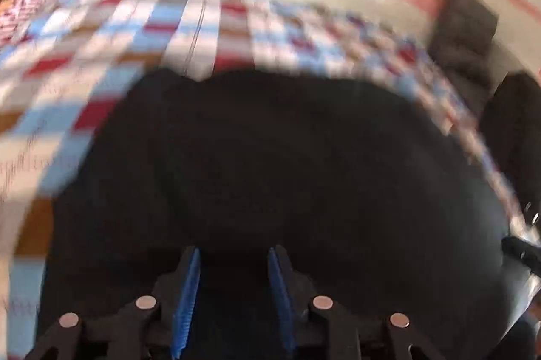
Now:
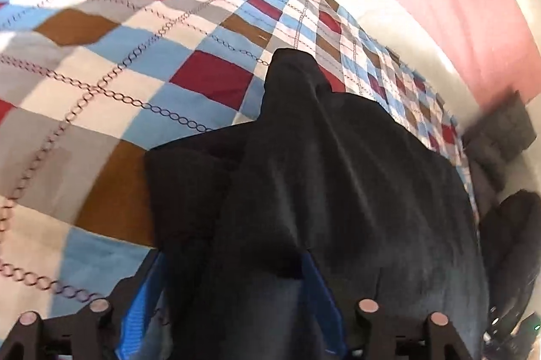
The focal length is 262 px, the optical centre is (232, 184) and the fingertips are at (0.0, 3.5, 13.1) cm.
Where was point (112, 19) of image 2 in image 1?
[22, 107]
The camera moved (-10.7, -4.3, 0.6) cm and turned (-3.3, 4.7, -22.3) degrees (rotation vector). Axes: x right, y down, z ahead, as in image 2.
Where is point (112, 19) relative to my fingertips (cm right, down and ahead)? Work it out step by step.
Same point in image 1: (22, 107)
Lens distortion: too large to triangulate
Estimated depth ≈ 21.3 cm
Right of the camera ≈ -12.5 cm
Down from the camera ≈ -17.3 cm
Offset = (right, down, depth) − fingertips = (-12.5, -17.3, 21.3) − (0.0, 3.5, 13.1) = (-12.5, -20.8, 8.2) cm
Between the fingers? no
